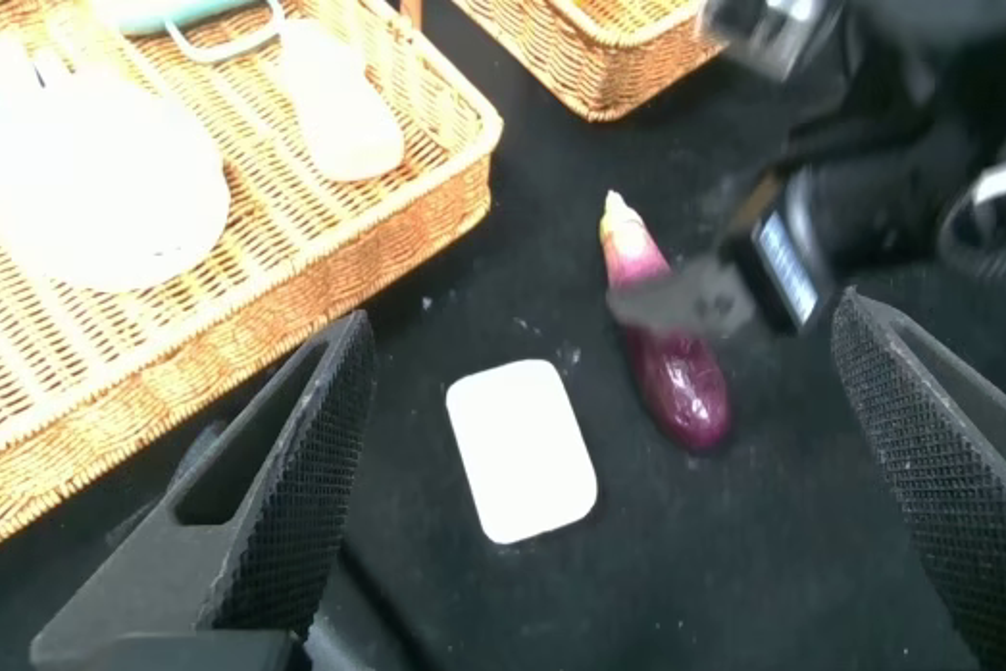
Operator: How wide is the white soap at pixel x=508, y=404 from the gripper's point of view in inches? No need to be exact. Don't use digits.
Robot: Two inches.
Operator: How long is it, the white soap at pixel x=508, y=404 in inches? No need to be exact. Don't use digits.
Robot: Three inches.
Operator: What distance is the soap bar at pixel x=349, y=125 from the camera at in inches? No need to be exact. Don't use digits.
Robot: Fourteen inches.
